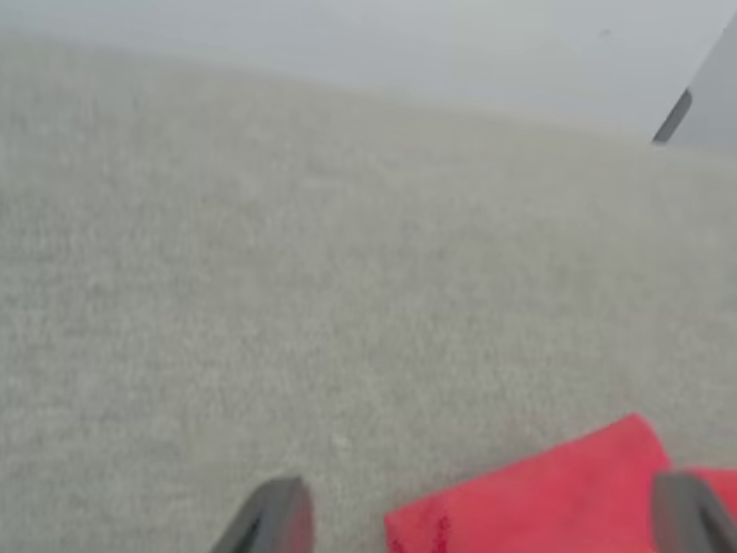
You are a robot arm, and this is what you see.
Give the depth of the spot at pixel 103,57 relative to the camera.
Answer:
13.7 inches.
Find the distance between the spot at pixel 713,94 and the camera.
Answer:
32.6 inches.
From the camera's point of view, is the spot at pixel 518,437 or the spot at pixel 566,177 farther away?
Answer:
The spot at pixel 566,177.
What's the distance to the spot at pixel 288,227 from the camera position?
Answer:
11.7 inches.
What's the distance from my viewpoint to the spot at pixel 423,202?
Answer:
13.2 inches.
